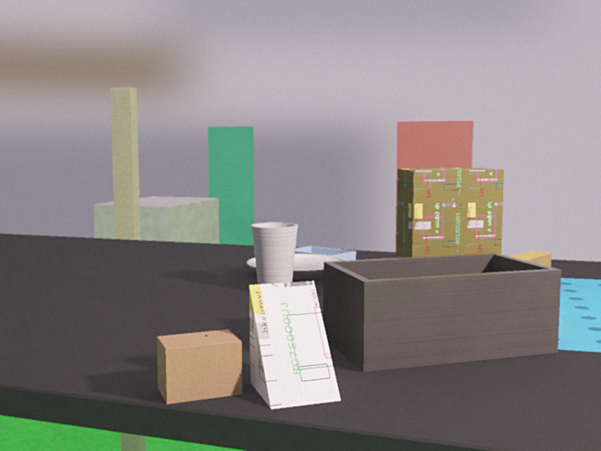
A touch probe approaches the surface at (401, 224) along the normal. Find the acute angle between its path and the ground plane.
Approx. 0°.
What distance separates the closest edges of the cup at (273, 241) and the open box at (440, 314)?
Approx. 0.235 metres.
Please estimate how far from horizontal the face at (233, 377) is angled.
Approx. 90°.
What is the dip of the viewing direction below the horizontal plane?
Approx. 7°.
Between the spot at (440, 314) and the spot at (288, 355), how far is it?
Approx. 0.171 metres.
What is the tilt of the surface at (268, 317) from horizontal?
Approx. 53°.
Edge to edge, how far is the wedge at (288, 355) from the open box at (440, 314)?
Approx. 0.049 metres.
